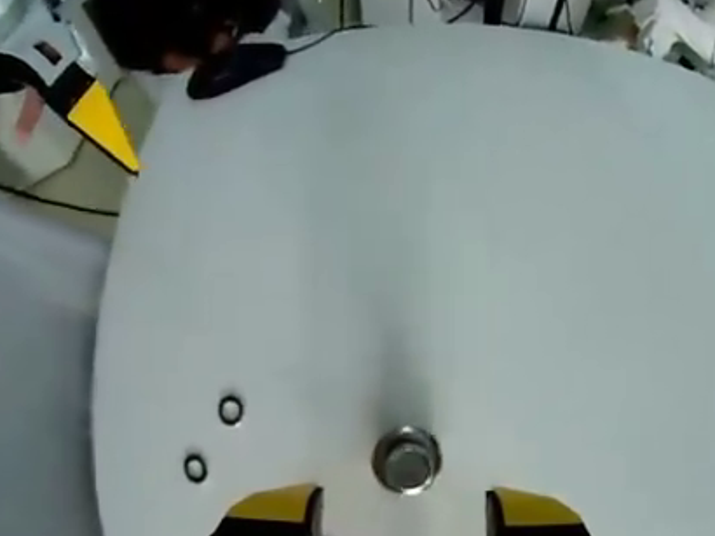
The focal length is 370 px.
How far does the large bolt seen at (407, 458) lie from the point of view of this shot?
The depth is 12.4 centimeters.
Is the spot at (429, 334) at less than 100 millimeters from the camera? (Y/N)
N
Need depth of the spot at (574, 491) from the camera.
15.7 centimeters, roughly.
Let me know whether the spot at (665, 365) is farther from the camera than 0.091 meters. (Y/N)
Y
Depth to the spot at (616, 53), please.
Somewhere near 33.7 centimeters.
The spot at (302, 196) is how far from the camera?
It's about 26.4 centimeters away.
